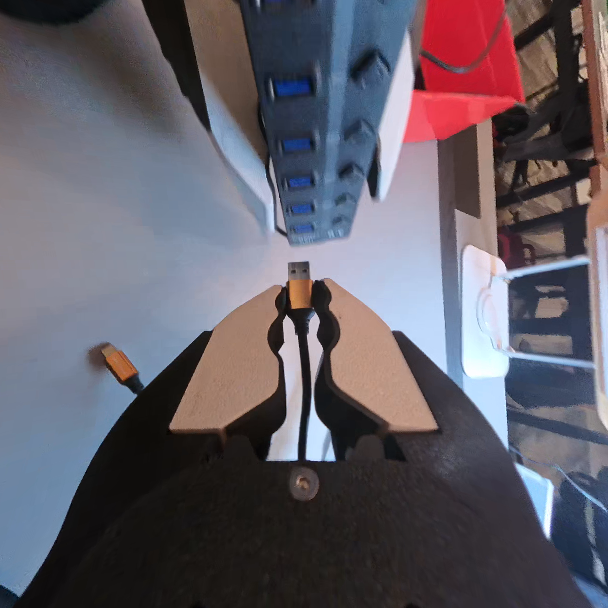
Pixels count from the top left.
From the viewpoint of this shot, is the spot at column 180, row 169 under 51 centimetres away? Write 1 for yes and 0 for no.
1
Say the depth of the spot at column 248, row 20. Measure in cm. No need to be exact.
7 centimetres
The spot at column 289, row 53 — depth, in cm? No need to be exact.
8 centimetres
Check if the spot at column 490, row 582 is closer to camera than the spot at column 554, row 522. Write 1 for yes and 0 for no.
1
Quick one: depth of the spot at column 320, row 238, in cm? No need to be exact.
17 centimetres
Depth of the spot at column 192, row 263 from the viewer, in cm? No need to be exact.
21 centimetres
